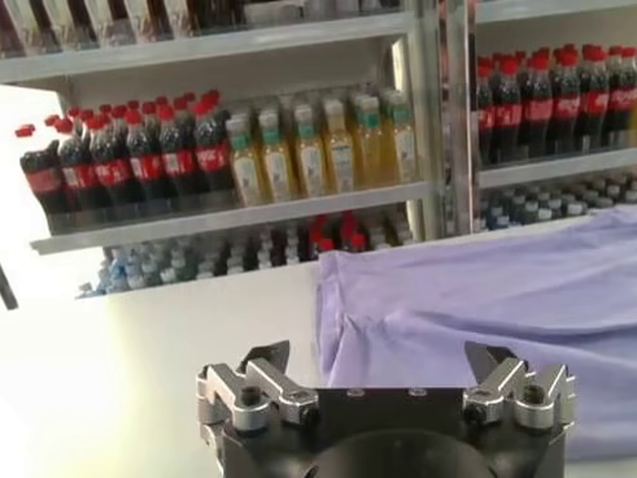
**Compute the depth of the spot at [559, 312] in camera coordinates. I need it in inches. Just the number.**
12.6

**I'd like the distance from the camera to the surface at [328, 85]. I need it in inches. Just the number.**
49.2

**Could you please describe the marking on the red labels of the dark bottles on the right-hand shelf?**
White flowing script lettering

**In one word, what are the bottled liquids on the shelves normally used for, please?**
Drinking

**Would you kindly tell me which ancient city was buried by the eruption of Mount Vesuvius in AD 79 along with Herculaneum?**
Pompeii

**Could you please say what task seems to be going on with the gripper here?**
Handling or folding a purple cloth

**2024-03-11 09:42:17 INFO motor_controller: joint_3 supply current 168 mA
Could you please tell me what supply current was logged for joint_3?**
The logged supply current for joint_3 was 168 mA.

